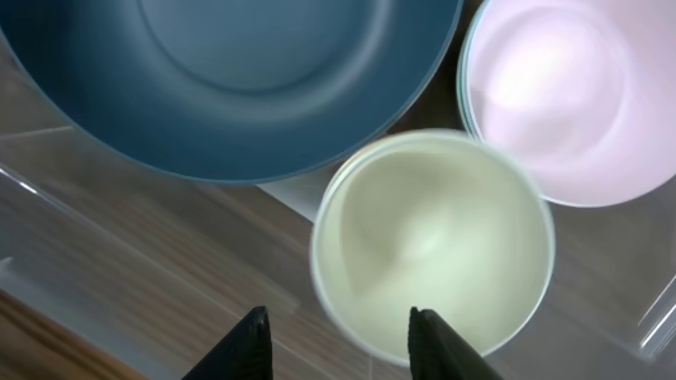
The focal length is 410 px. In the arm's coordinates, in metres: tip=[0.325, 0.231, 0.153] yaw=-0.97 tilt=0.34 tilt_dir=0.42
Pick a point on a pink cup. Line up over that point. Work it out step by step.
Pink cup: pixel (595, 76)
Going straight down, the gripper lands at: (335, 208)
Offset right in the picture ≈ 0.142 m
Offset up in the picture ≈ 0.078 m
Picture right, in the arm's axes = (cos(yaw), sin(yaw)) = (cos(-0.97), sin(-0.97)) = (0.565, -0.825)
Picture up, in the arm's axes = (-sin(yaw), cos(yaw)) = (0.825, 0.565)
Move = offset right × picture right + offset up × picture up = 0.142 × (0.565, -0.825) + 0.078 × (0.825, 0.565) = (0.145, -0.073) m
Target = tip + move = (0.325, 0.231) + (0.145, -0.073) = (0.470, 0.158) m
Length of the move = √(0.145² + (-0.073)²) = 0.162 m
Lined up to begin with (within 0.02 m)? 0.162 ≥ 0.02, so no
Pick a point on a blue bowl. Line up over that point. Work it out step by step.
Blue bowl: pixel (232, 61)
Going straight down, the gripper lands at: (335, 208)
Offset right in the picture ≈ -0.056 m
Offset up in the picture ≈ 0.084 m
Picture right, in the arm's axes = (cos(yaw), sin(yaw)) = (cos(-0.97), sin(-0.97)) = (0.565, -0.825)
Picture up, in the arm's axes = (-sin(yaw), cos(yaw)) = (0.825, 0.565)
Move = offset right × picture right + offset up × picture up = -0.056 × (0.565, -0.825) + 0.084 × (0.825, 0.565) = (0.038, 0.094) m
Target = tip + move = (0.325, 0.231) + (0.038, 0.094) = (0.363, 0.325) m
Length of the move = √(0.038² + 0.094²) = 0.101 m
Lined up to begin with (within 0.02 m)? 0.101 ≥ 0.02, so no
